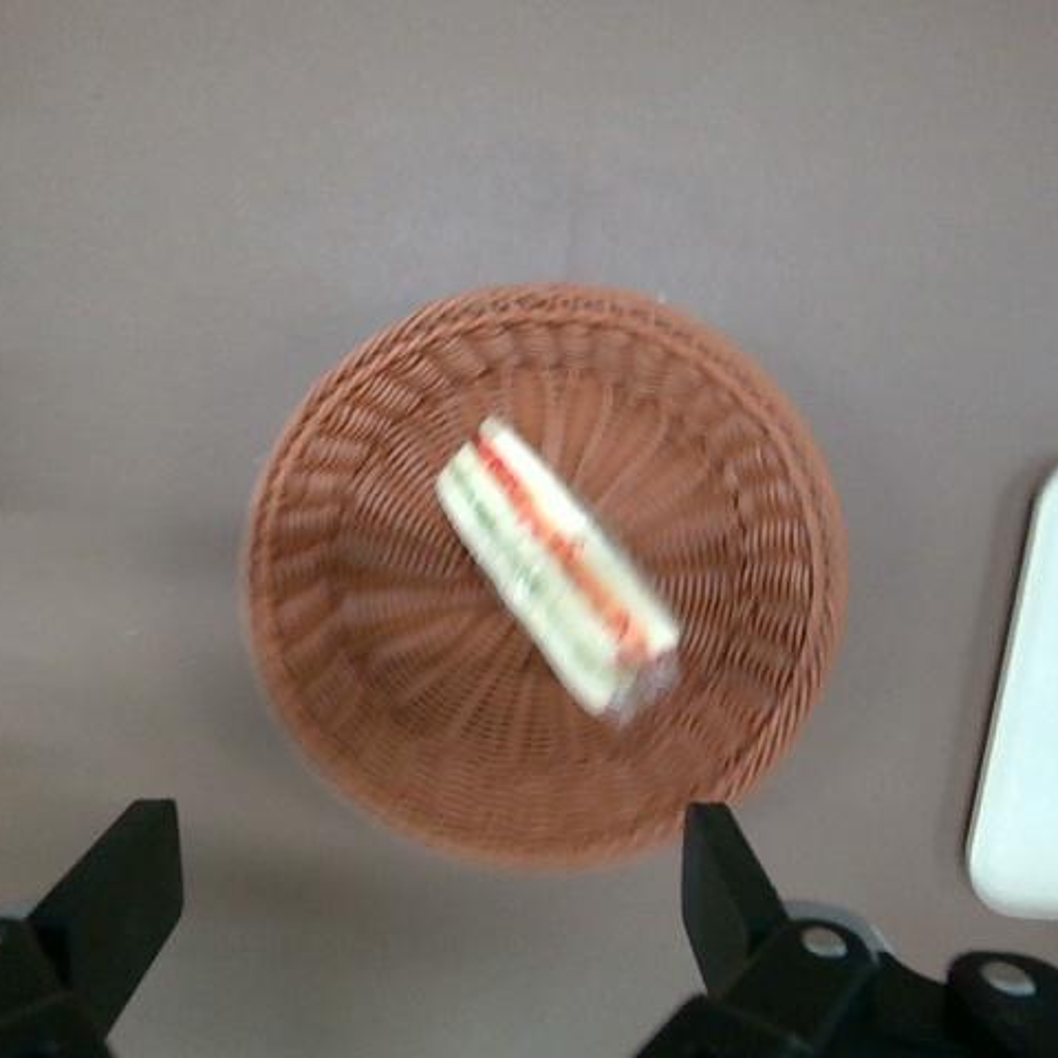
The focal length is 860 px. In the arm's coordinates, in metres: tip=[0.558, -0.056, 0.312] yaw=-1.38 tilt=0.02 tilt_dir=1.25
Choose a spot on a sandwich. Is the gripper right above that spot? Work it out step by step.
Sandwich: at (556, 569)
Where the gripper would land: (488, 549)
Offset right in the picture: about 0.032 m
Offset up in the picture: about 0.007 m, after correcting for the viewing angle (in raw pixels, the point is below the landing spot)
Picture right, in the arm's axes = (cos(yaw), sin(yaw)) = (cos(-1.38), sin(-1.38)) = (0.190, -0.982)
Picture up, in the arm's axes = (-sin(yaw), cos(yaw)) = (0.982, 0.190)
Move = offset right * picture right + offset up * picture up = 0.032 * (0.190, -0.982) + 0.007 * (0.982, 0.190) = (0.013, -0.030) m
Target = tip + move = (0.558, -0.056) + (0.013, -0.030) = (0.571, -0.086) m
Distance to move = sqrt(0.013^2 + (-0.030)^2) = 0.033 m
Lined up (within 0.02 m)? 0.033 >= 0.02, so no
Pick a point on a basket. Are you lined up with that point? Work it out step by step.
Basket: at (364, 664)
Where the gripper would land: (488, 549)
Offset right in the picture: about -0.069 m
Offset up in the picture: about -0.062 m
Picture right, in the arm's axes = (cos(yaw), sin(yaw)) = (cos(-1.38), sin(-1.38)) = (0.190, -0.982)
Picture up, in the arm's axes = (-sin(yaw), cos(yaw)) = (0.982, 0.190)
Move = offset right * picture right + offset up * picture up = -0.069 * (0.190, -0.982) + (-0.062) * (0.982, 0.190) = (-0.074, 0.056) m
Target = tip + move = (0.558, -0.056) + (-0.074, 0.056) = (0.484, 0.000) m
Distance to move = sqrt((-0.074)^2 + 0.056^2) = 0.093 m
Lined up (within 0.02 m)? 0.093 >= 0.02, so no
